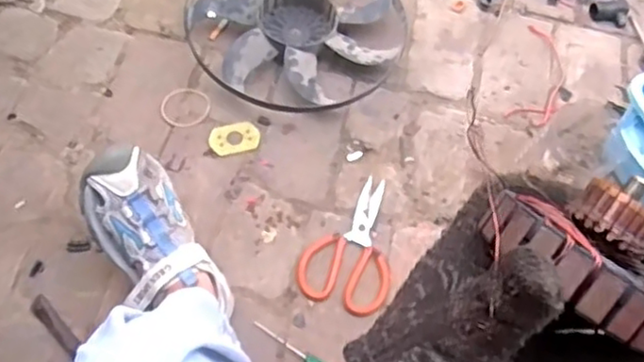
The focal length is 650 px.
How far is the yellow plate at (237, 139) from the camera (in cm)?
96.8
